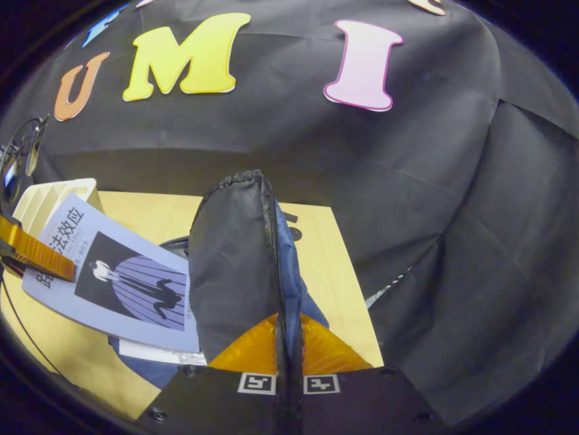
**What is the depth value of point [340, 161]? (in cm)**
The camera is 58.6 cm from point [340, 161].

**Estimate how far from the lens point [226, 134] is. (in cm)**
52.0 cm.

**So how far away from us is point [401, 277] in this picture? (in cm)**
Somewhere near 83.9 cm.

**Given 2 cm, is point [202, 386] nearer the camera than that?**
no

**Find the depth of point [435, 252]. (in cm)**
Approximately 68.6 cm.

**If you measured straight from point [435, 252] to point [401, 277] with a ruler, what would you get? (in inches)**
Around 8.8 in, point to point.

